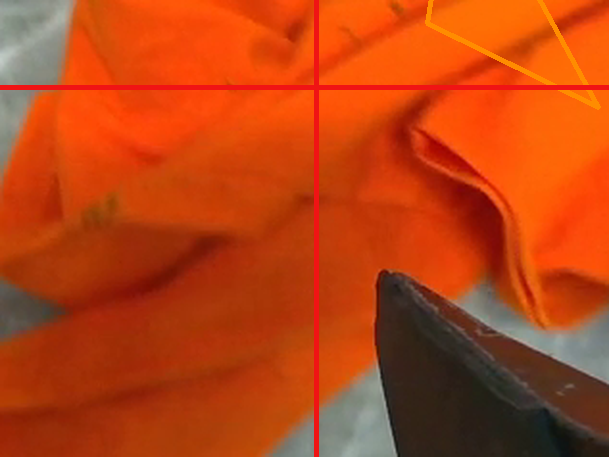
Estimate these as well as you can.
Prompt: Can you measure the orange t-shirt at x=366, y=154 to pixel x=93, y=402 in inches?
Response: 4.3 inches

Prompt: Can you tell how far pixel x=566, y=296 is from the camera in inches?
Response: 11.4 inches

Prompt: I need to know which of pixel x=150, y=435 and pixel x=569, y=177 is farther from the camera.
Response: pixel x=569, y=177

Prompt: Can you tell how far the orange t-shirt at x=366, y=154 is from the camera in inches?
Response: 9.2 inches

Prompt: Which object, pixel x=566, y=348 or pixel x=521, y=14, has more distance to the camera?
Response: pixel x=566, y=348

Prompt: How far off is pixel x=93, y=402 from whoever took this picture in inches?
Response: 8.0 inches

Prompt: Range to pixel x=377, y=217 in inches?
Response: 9.7 inches

